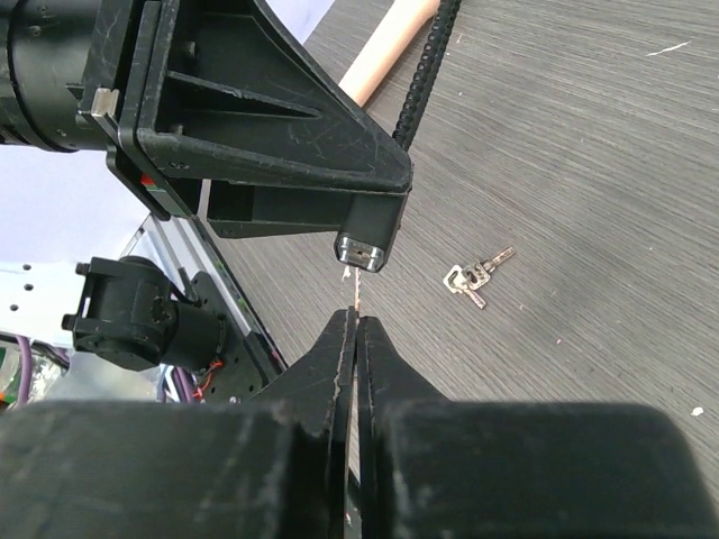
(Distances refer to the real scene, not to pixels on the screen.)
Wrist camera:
Query: Between pixel column 694, row 46 and pixel column 711, row 307, how far is it?
Result: 18.0 centimetres
Query: Between pixel column 701, row 85 and pixel column 212, row 225, how far is it?
Result: 31.4 centimetres
Query: Between pixel column 702, row 432 and pixel column 592, row 220, how far is it?
Result: 13.9 centimetres
Query: What's the depth of pixel column 711, row 307 in this frame?
Result: 26.1 centimetres
Query: Camera distance of pixel column 212, row 225?
Result: 20.1 centimetres
Query: Would you say pixel column 694, row 46 sits under 60 centimetres away from the camera?
Result: yes
Query: Out of pixel column 205, row 343 and pixel column 592, row 220, which one is the farther away?
Result: pixel column 205, row 343
